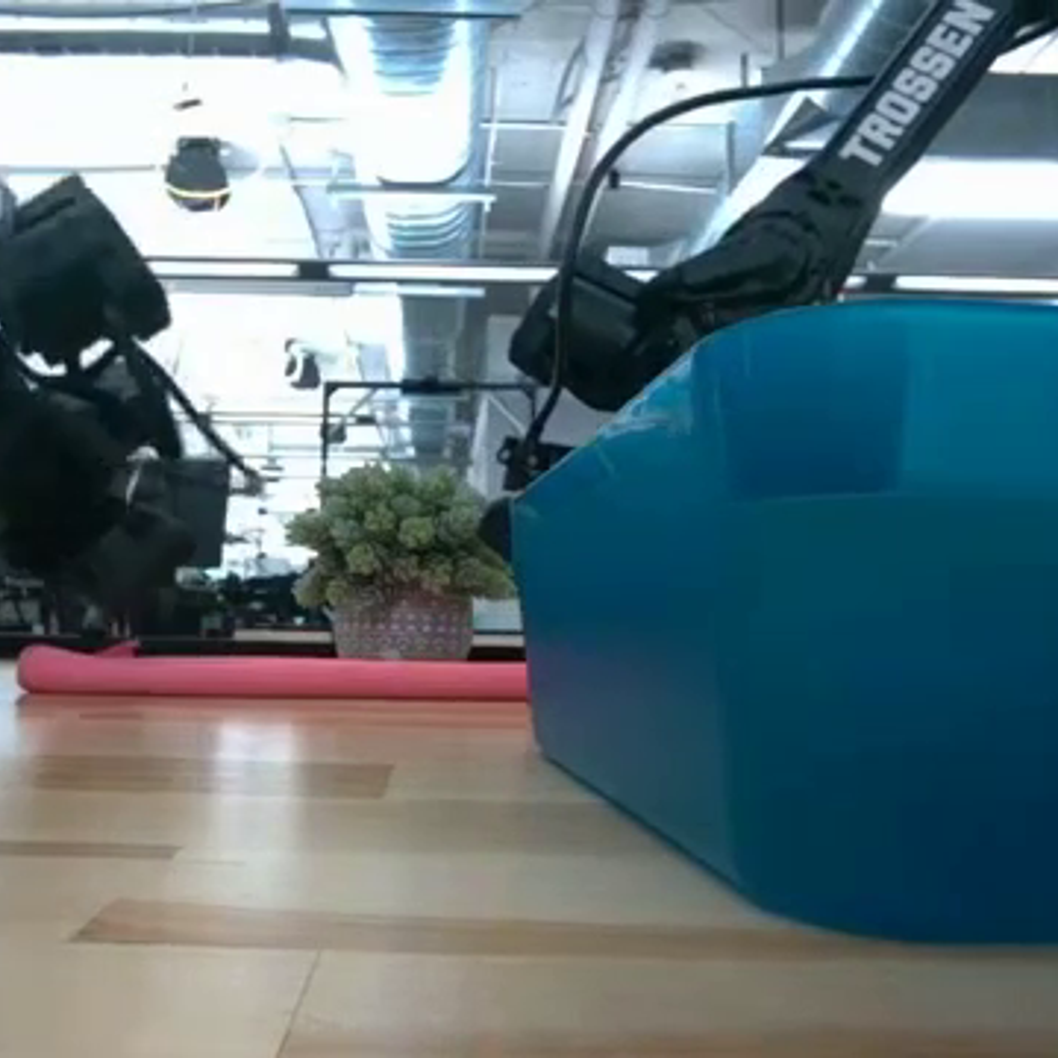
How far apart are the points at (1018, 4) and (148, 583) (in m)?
0.490
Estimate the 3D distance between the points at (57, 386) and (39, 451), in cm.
6.2
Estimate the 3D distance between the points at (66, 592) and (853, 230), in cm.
41.2
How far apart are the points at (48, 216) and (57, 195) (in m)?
0.012
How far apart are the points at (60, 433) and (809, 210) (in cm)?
37.9
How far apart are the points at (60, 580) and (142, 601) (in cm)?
4.0
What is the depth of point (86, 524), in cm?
46.5
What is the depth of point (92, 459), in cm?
46.9
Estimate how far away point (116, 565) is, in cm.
43.1
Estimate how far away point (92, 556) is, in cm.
43.9
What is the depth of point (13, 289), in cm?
40.6
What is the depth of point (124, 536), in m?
0.443
